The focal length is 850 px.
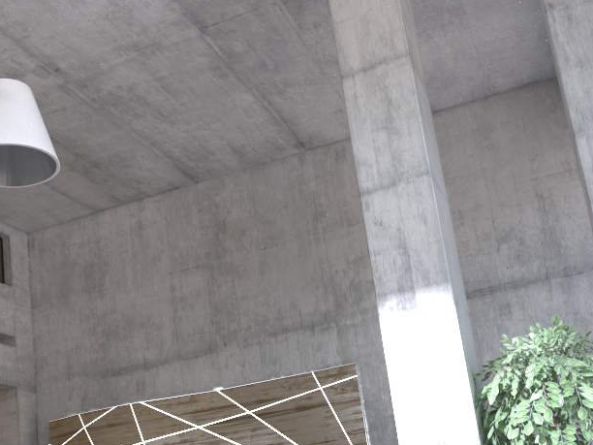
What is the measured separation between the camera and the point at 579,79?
453cm

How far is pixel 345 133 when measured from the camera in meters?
8.67

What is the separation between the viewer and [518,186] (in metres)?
8.00

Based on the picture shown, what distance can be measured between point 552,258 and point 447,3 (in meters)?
2.43

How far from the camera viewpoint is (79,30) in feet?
21.5

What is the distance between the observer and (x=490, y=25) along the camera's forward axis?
23.8 ft

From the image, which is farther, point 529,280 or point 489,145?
point 489,145

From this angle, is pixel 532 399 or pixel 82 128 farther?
pixel 82 128

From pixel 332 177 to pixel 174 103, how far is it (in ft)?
6.11

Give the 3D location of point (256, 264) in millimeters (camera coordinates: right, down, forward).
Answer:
(-413, 432, 8714)

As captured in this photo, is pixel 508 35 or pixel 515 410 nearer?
pixel 515 410

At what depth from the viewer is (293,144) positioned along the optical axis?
344 inches

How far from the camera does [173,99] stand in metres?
7.63

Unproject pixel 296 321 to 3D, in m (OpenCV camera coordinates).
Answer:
(0.00, 0.98, 8.37)

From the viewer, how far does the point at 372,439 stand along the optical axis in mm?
7734

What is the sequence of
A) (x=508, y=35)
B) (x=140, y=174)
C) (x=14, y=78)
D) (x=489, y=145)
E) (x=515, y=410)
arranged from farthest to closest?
1. (x=140, y=174)
2. (x=489, y=145)
3. (x=508, y=35)
4. (x=14, y=78)
5. (x=515, y=410)

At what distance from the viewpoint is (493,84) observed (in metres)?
8.18

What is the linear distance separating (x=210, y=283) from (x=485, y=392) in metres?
4.92

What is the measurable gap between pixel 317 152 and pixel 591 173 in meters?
4.70

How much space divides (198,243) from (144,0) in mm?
3246

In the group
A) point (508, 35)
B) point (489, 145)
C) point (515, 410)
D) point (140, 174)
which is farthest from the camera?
point (140, 174)

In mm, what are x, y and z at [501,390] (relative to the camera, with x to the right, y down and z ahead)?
(1050, 857, 4304)

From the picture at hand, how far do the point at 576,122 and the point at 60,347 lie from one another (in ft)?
21.5
